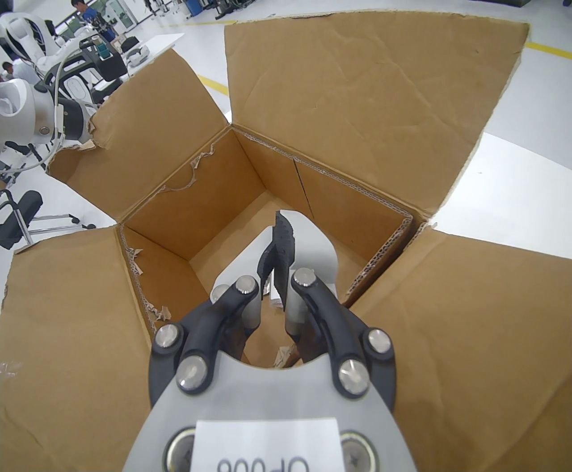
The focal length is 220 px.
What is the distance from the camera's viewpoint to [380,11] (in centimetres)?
12.3

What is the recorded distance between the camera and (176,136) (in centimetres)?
30.7

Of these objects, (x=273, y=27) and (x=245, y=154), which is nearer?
(x=273, y=27)

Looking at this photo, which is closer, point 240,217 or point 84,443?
point 84,443

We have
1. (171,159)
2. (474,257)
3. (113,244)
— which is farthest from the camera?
(171,159)

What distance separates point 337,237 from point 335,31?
0.253 m

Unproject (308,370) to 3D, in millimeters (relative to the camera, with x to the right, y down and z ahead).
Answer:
(9, 40, 61)

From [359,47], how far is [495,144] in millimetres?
356

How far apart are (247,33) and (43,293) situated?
351 mm

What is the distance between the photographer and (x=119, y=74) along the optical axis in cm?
29.0

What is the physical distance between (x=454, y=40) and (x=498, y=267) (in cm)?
12.3

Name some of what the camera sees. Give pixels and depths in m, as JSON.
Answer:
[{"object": "box", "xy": [213, 187], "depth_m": 0.376}]

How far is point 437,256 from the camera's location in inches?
5.07

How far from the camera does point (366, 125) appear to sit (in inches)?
6.44

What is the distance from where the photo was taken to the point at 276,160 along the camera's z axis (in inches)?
11.56

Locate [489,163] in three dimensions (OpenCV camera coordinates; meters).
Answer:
(0.341, -0.107, 0.314)

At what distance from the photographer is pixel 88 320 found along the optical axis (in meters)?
0.199

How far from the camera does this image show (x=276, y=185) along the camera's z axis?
0.384 metres
